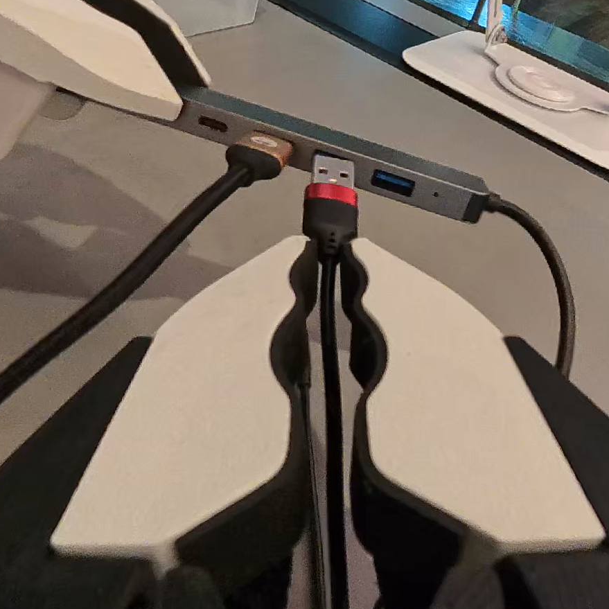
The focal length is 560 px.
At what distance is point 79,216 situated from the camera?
0.27m

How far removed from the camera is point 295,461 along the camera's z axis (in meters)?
0.07

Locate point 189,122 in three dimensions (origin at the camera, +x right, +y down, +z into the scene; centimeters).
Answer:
(-3.3, -5.4, 16.2)

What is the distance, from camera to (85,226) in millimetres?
265

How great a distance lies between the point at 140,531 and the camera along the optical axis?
0.224 feet

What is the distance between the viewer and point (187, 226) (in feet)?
0.44

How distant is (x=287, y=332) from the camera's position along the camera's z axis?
0.10 m

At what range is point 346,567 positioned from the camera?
0.596ft

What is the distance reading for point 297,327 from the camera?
0.345ft

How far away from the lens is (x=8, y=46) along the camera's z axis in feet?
0.45
